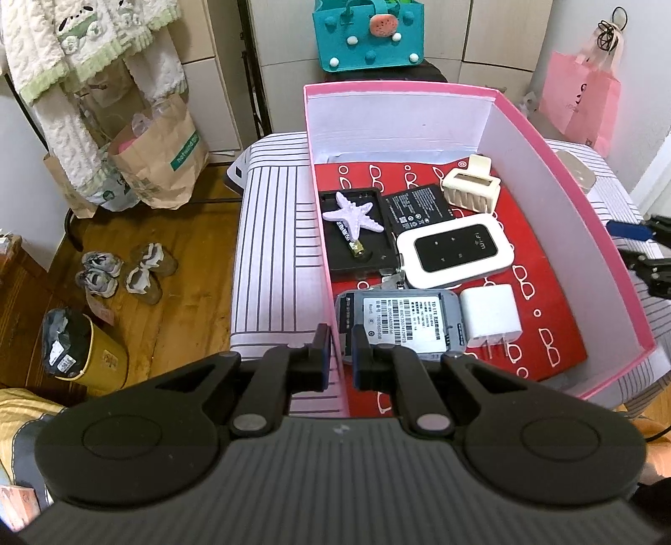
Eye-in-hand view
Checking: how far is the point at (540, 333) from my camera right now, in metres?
~0.208 metres

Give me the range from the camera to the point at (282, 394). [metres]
~0.070 metres

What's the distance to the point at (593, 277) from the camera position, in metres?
~0.181 metres

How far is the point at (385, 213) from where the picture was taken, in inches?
~11.1 inches

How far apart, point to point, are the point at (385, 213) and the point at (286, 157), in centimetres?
~15.2 centimetres

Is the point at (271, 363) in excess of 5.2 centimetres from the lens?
yes

